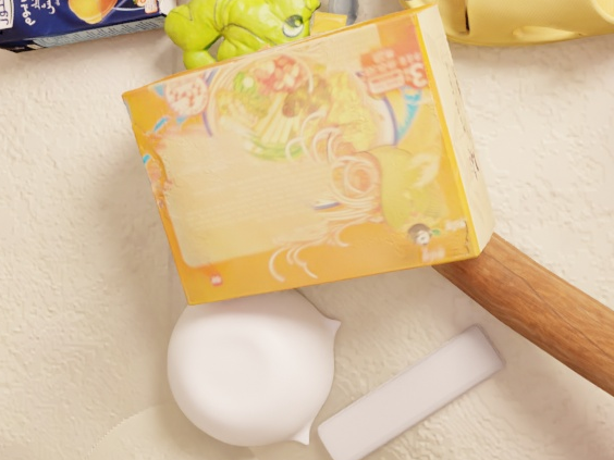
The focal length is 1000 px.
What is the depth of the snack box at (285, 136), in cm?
62.0
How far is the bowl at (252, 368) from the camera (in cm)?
65.7
